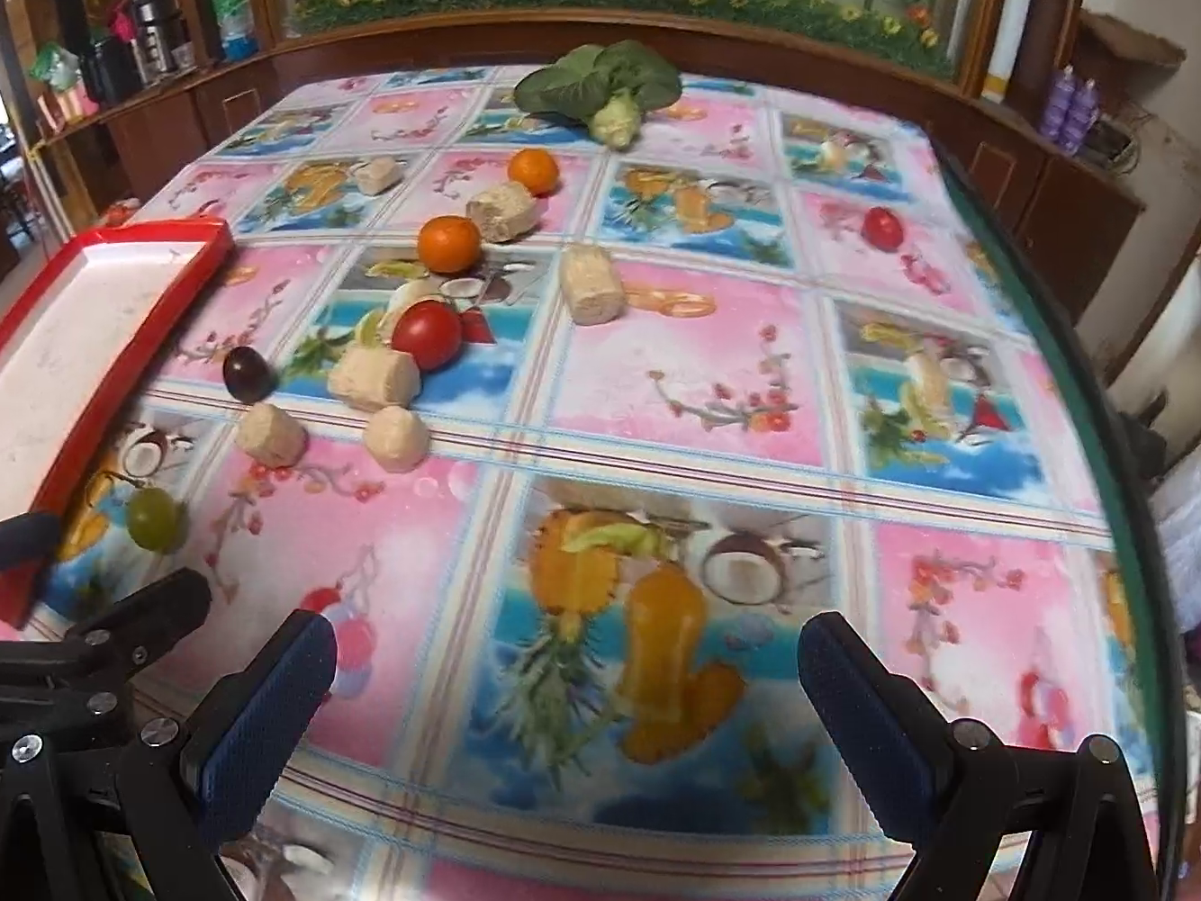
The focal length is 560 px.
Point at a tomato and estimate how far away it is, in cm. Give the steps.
Position in the image: (429, 329)
Edges: (411, 357), (450, 307)
Size in the image = sqrt((450 - 411)^2 + (357 - 307)^2) = 63 px
Real size: about 2.8 cm
Depth = focal length * real size / size in the image = 560 * 2.8 / 63 = 24.9 cm
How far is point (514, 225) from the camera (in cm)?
30.0
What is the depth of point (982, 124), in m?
0.84
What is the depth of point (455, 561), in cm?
19.5
